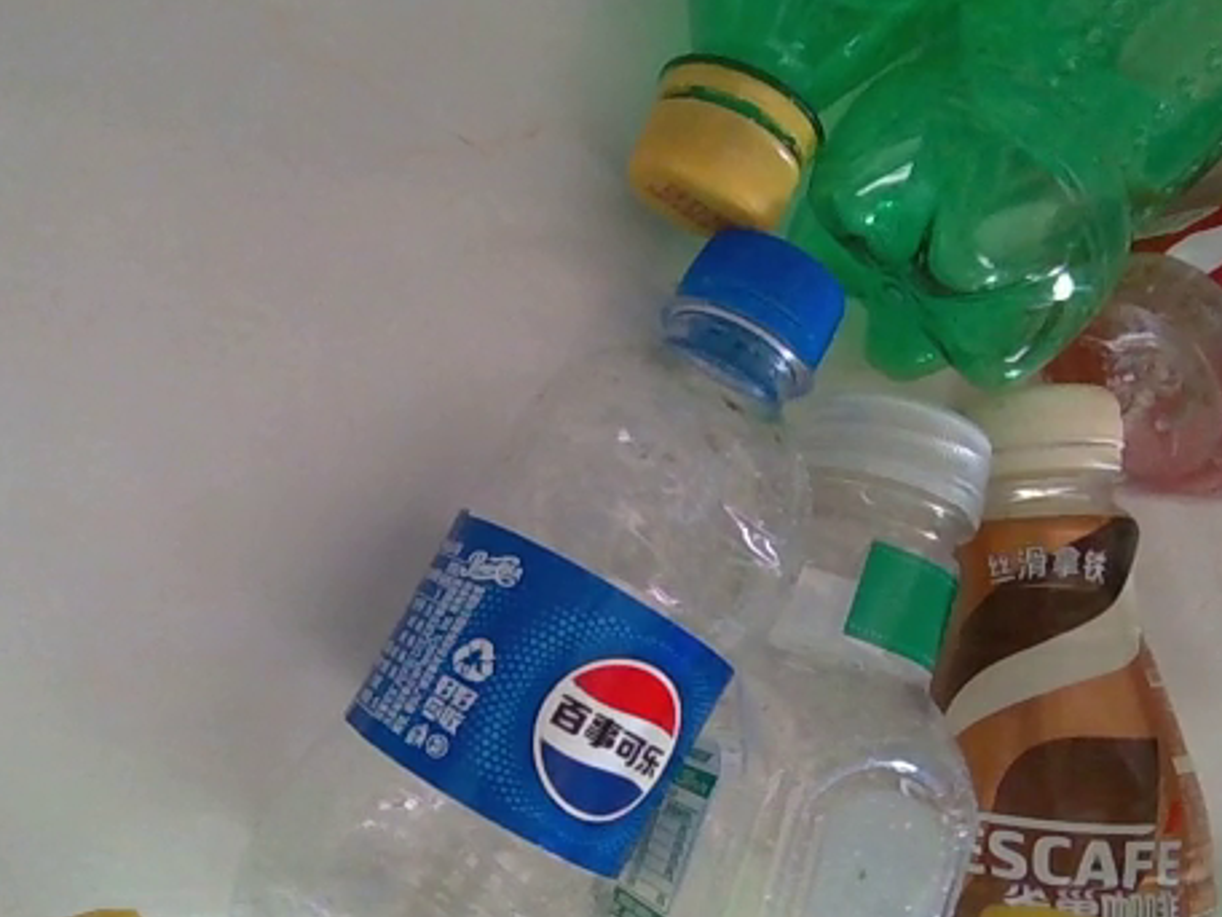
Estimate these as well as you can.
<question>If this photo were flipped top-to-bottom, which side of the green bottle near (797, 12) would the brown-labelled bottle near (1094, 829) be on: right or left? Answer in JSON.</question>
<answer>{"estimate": "right"}</answer>
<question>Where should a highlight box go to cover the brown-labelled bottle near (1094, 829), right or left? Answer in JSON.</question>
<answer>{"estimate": "right"}</answer>
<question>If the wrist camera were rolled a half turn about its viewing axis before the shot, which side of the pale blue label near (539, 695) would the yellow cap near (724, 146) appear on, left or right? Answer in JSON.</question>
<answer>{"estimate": "left"}</answer>
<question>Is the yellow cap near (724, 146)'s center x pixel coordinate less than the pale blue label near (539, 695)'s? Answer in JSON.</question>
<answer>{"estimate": "no"}</answer>
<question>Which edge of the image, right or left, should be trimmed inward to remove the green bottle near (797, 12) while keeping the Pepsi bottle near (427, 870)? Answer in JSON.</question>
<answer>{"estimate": "right"}</answer>
